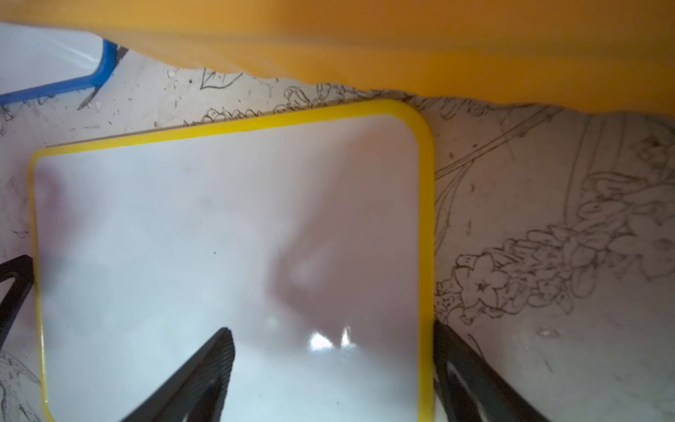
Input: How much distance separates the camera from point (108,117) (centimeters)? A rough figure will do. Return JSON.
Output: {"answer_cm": 16}
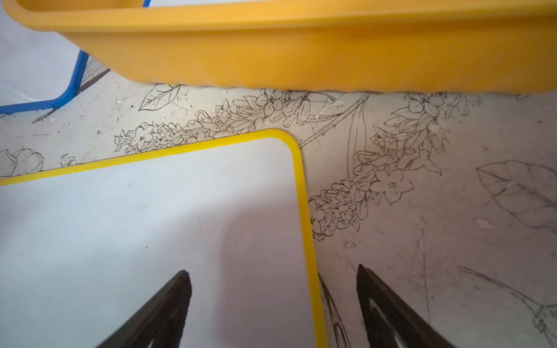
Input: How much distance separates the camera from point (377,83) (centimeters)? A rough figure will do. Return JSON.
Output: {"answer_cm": 12}
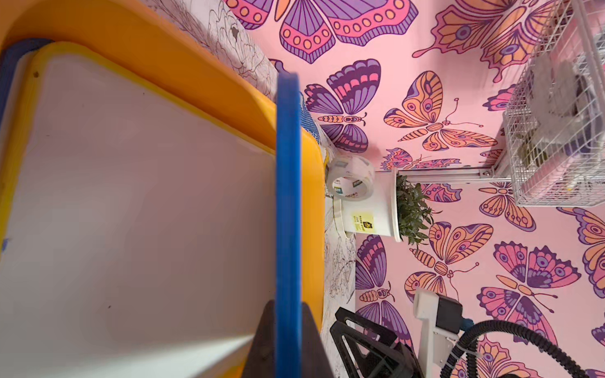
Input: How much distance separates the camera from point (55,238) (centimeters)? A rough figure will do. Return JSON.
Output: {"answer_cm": 13}
